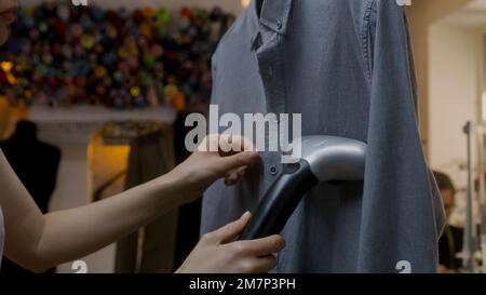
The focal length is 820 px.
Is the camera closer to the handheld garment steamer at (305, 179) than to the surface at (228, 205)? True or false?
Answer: True.
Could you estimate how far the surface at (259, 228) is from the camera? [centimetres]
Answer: 105.1 centimetres.
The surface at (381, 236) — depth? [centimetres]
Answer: 102.3 centimetres.
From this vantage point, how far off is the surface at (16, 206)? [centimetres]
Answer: 115.8 centimetres.
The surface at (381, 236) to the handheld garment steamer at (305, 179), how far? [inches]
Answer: 5.0 inches.
